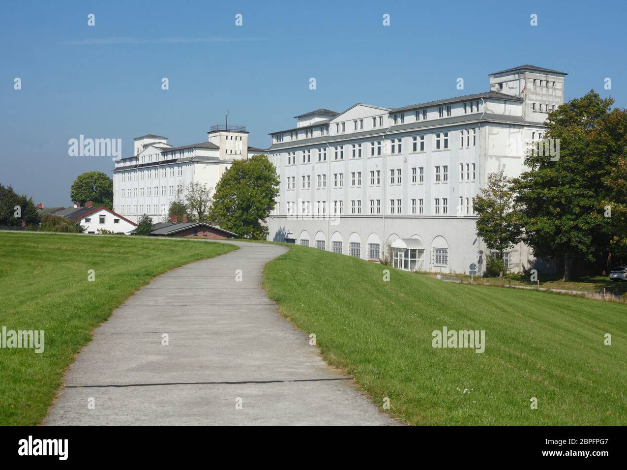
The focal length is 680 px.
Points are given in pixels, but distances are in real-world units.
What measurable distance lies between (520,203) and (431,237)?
14.6 m

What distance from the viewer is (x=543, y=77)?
7964 centimetres

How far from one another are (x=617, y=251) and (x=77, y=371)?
5050 cm

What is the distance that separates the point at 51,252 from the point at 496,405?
43653 mm

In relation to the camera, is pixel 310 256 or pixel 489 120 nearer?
pixel 310 256

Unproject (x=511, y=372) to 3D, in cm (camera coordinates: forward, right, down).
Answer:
(1217, 355, 248)

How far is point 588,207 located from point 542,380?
5107 centimetres

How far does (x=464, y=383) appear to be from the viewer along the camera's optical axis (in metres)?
10.0

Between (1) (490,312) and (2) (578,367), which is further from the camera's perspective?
(1) (490,312)

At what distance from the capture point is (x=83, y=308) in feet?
49.8

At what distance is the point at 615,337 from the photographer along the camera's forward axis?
102 ft

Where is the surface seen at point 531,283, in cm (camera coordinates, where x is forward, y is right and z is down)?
(6373, 2048, 455)

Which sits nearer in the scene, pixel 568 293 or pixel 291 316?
pixel 291 316

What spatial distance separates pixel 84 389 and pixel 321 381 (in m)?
3.17

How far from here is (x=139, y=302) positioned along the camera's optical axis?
1686cm

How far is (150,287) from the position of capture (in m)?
19.6

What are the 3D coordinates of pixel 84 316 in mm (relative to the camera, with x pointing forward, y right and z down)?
(14123, -4765, 1706)

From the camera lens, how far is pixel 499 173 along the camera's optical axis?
6994 cm

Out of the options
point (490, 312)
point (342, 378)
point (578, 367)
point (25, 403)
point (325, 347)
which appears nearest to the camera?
point (25, 403)

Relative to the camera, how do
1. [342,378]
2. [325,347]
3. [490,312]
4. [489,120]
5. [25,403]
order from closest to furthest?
[25,403]
[342,378]
[325,347]
[490,312]
[489,120]

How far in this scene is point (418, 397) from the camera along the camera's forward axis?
28.7 ft

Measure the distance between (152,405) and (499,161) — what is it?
227ft

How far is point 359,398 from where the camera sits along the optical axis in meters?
8.66
